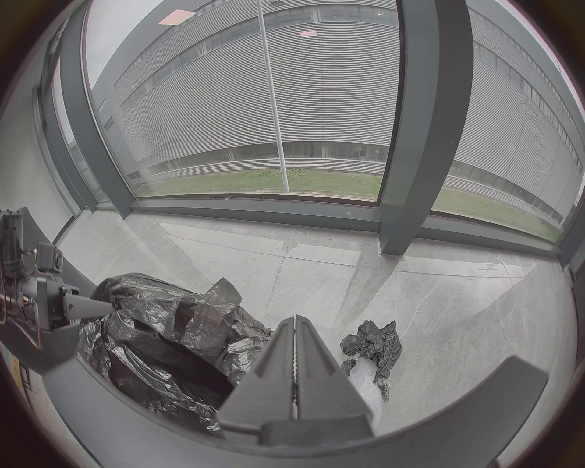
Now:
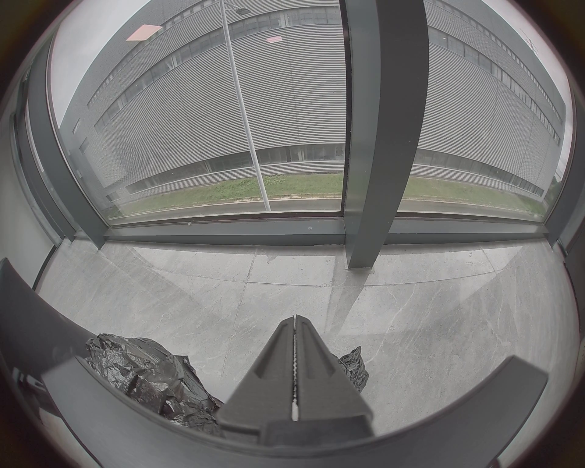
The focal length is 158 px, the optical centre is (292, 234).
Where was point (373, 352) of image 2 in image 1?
[402, 331]
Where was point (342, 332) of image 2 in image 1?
[375, 309]
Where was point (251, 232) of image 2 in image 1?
[291, 212]
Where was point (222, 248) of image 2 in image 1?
[259, 224]
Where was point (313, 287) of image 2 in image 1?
[349, 267]
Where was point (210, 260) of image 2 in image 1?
[247, 234]
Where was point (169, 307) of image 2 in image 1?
[201, 275]
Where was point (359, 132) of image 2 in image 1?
[409, 130]
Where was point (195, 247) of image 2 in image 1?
[230, 222]
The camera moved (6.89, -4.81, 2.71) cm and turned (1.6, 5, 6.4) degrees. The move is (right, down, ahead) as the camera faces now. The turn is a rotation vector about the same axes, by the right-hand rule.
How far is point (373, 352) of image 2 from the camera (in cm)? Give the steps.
In image 1: (402, 331)
Lens distortion: too large to triangulate
Depth by eye ≈ 24.6 cm
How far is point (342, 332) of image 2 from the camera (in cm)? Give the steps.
In image 1: (375, 309)
Lens distortion: too large to triangulate
Depth by eye ≈ 28.4 cm
